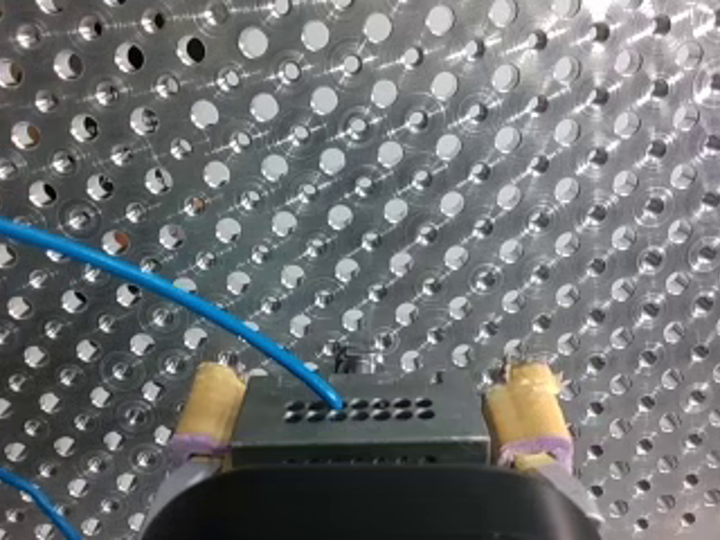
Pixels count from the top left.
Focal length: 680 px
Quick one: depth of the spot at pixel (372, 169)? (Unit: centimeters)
That's 23.4 centimeters.
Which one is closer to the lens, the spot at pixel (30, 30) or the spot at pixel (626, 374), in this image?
I'd say the spot at pixel (30, 30).
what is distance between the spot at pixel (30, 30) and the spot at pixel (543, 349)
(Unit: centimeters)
20.8 centimeters
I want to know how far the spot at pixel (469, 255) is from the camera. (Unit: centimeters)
Roughly 24.4 centimeters.
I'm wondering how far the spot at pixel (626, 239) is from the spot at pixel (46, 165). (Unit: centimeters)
About 20.3 centimeters.
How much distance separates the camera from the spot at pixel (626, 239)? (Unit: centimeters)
Roughly 24.4 centimeters.
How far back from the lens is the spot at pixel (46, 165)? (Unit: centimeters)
About 23.1 centimeters.
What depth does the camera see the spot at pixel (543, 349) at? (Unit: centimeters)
Estimated at 25.7 centimeters.
